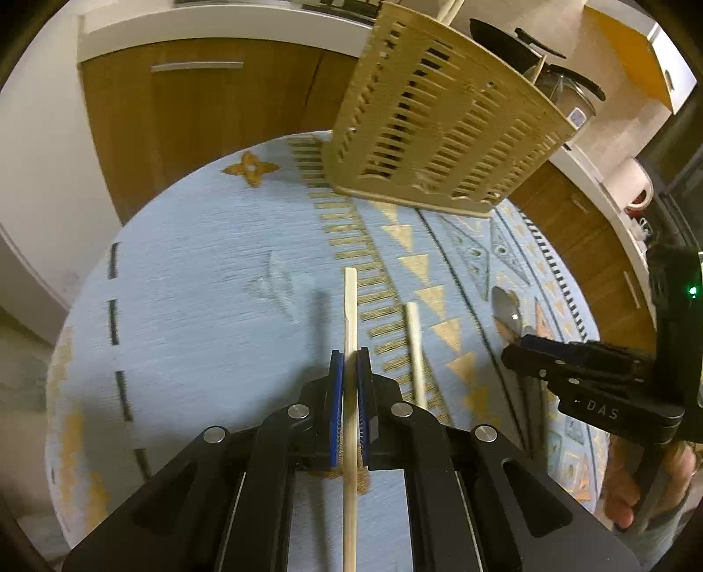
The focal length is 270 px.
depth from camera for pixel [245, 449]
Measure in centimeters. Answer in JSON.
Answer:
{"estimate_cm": 6.6}
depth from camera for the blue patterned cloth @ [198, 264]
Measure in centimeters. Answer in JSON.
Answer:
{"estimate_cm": 14.1}
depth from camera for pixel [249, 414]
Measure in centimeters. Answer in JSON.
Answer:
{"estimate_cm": 11.8}
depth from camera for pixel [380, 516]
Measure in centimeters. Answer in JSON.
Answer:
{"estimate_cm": 11.2}
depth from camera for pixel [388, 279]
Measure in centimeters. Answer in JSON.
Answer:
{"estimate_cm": 18.2}
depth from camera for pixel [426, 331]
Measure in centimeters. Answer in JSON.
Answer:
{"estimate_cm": 17.5}
